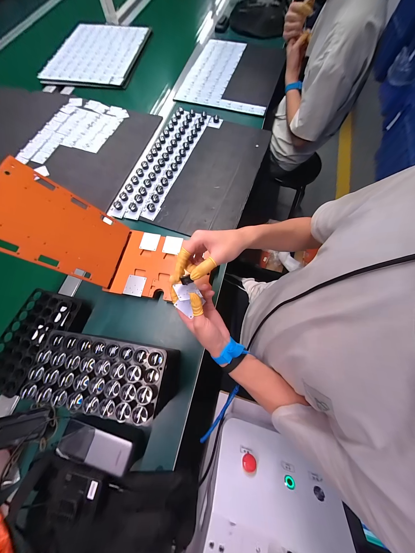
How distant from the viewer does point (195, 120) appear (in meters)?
0.67

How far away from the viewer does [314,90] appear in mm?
569

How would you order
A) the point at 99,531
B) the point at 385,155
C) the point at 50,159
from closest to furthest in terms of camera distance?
the point at 99,531, the point at 50,159, the point at 385,155

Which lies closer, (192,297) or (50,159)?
(192,297)

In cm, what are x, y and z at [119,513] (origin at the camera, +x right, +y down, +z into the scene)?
(-14.6, 39.4, 31.8)

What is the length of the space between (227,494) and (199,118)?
3.311 ft

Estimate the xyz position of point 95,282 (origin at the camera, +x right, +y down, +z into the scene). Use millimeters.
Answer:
(-245, 13, 418)

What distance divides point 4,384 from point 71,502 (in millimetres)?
236

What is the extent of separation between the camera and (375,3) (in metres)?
0.45

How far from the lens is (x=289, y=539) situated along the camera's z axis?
33.2 centimetres

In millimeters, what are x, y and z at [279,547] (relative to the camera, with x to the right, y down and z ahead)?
(123, 458, 324)

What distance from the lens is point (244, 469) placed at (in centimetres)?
39.8

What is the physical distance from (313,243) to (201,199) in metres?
0.33

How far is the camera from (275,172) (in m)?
0.91

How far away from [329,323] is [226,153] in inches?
24.05

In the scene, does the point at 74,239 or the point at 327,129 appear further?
the point at 327,129

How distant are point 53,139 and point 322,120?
2.919ft

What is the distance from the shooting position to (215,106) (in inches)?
28.07

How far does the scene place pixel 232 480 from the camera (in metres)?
0.38

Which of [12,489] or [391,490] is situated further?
[12,489]

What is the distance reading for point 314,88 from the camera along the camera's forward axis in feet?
1.86

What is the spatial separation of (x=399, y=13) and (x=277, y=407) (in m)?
2.29

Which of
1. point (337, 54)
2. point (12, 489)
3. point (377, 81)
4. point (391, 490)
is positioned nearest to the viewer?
point (391, 490)
